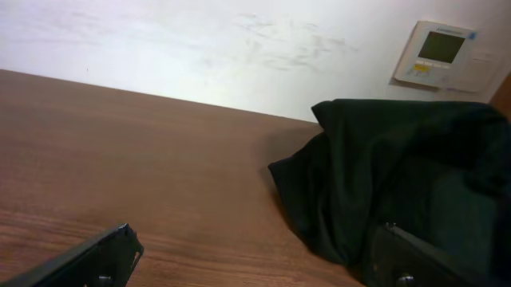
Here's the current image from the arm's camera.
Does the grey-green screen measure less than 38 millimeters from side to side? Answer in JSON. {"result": false}
